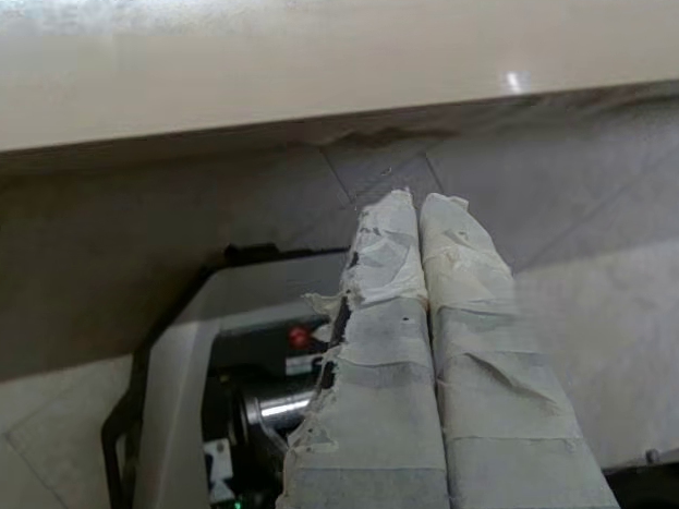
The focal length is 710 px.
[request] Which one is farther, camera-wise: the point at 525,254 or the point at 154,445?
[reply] The point at 525,254.
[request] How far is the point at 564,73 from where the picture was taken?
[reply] 0.423 meters.
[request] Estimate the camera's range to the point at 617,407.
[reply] 1.610 meters.
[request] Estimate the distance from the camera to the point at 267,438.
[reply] 1.079 meters.
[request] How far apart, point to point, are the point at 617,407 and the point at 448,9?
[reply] 1.436 meters.
